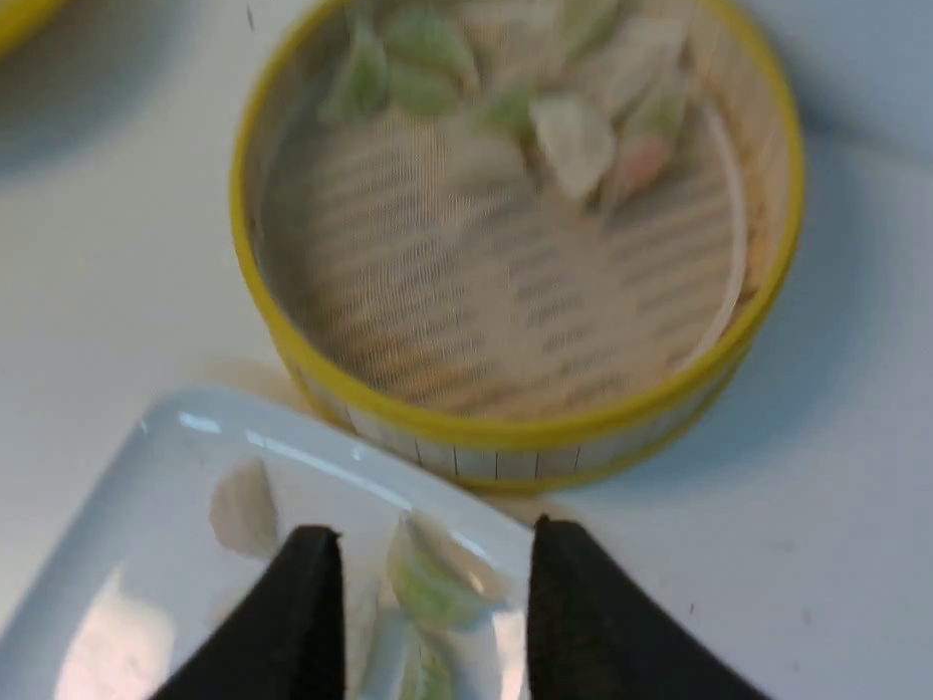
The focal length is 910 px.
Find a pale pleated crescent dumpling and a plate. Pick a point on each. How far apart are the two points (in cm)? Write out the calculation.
Pale pleated crescent dumpling: pixel (571, 126), depth ≈ 45.5 cm
Plate: pixel (139, 582), depth ≈ 43.5 cm
Offset across the image ≈ 30.6 cm
Depth offset = 45.5 − 43.5 = 2.0 cm
Distance = √(offset across the image² + depth offset²) = √(30.6² + 2.0²) = 30.7 cm
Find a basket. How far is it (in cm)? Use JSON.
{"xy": [545, 450], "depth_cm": 39.7}
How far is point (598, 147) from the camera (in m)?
0.448
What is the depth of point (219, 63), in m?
0.557
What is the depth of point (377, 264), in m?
0.463
